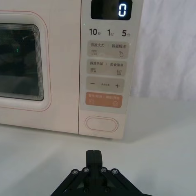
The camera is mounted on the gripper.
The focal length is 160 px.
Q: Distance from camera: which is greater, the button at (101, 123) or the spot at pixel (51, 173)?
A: the button at (101, 123)
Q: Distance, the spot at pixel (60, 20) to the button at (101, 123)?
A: 17.4cm
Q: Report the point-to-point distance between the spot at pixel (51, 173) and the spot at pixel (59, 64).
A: 16.3cm
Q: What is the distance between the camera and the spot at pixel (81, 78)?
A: 25.1cm
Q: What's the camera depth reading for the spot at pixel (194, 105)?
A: 48.8cm
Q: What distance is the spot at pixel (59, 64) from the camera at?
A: 24.5cm
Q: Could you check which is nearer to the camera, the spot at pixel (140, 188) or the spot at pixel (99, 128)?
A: the spot at pixel (140, 188)
